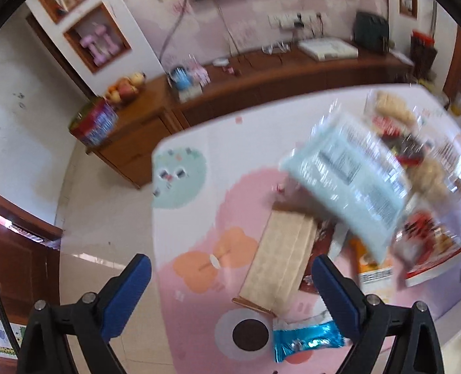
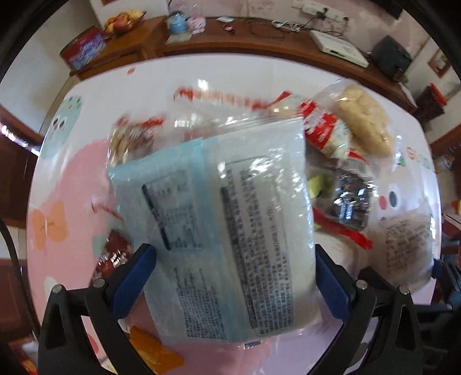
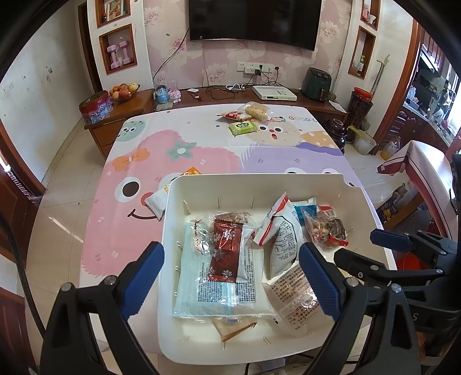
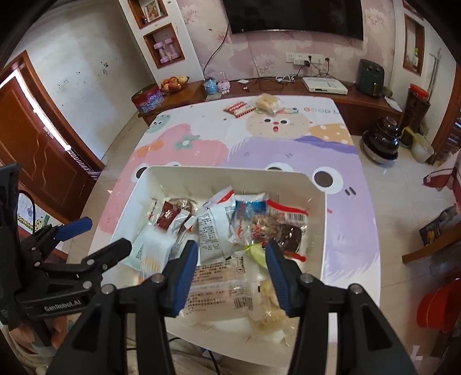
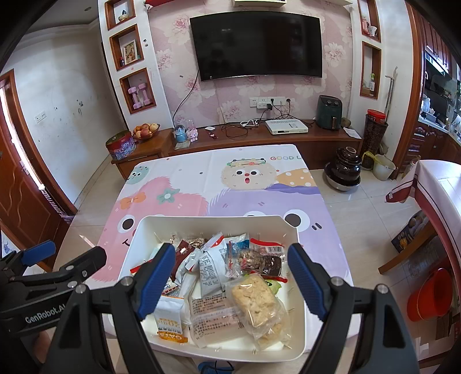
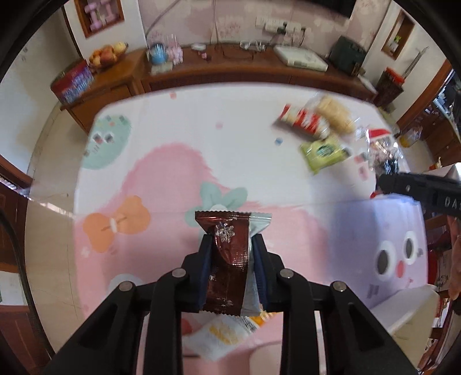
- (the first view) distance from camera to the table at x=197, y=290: 0.22 m
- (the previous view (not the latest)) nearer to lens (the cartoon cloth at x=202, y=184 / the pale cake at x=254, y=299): the pale cake
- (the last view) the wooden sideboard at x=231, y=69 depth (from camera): 0.79 m
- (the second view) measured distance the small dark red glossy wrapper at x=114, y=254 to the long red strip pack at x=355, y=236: 0.19 m
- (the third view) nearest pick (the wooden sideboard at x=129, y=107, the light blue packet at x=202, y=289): the light blue packet
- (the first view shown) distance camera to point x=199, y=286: 0.22 m
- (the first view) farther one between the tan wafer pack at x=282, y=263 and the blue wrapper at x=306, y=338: the tan wafer pack
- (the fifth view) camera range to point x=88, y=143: 1.82 m
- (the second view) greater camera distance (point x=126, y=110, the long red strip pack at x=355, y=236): point x=126, y=110
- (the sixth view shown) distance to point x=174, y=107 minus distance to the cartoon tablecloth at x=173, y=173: 0.04 m
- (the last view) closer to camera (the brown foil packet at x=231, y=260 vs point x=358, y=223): the brown foil packet at x=231, y=260
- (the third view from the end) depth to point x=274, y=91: 1.10 m
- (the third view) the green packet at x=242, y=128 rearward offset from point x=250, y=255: 0.22 m
